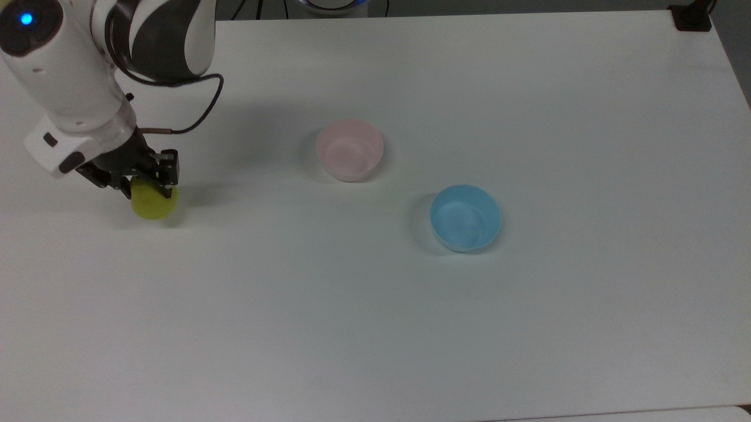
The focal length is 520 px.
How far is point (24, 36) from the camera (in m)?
0.50
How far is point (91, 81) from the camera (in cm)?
56.3
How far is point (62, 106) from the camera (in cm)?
56.3
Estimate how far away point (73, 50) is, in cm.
52.8
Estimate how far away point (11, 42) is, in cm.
50.5
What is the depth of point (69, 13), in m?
0.53
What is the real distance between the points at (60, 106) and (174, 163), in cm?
19.5
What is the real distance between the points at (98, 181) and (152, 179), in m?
0.08
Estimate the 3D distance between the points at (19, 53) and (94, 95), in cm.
8.3
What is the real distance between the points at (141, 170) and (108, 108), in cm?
15.0
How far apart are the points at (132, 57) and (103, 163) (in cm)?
17.0
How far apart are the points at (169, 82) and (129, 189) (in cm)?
29.0
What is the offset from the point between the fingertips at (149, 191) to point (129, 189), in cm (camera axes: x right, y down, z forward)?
-2.6, -0.3, -1.1
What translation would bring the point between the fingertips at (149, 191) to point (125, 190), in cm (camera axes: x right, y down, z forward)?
-2.5, -0.2, -2.9
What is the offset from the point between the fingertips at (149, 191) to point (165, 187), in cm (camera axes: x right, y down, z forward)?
3.4, -0.6, -2.2
